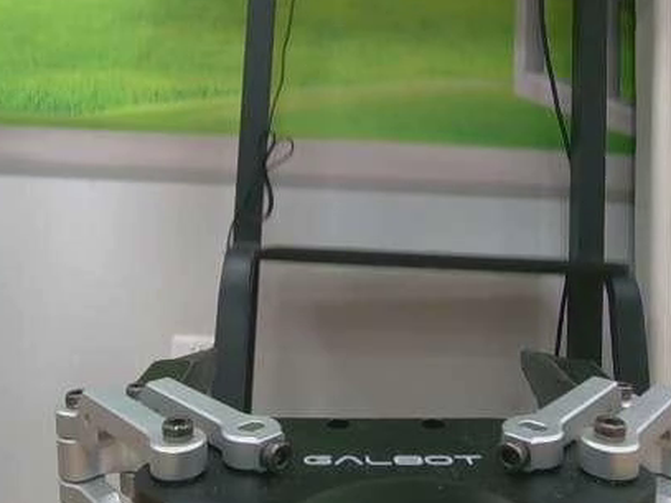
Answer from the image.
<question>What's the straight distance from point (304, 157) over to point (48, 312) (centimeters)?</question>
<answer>Looks like 50.4 cm.</answer>
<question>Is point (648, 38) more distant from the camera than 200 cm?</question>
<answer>No.</answer>
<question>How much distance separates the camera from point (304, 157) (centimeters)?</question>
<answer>The camera is 110.0 cm from point (304, 157).</answer>
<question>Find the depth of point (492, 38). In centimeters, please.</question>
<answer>It's about 110.4 cm away.</answer>
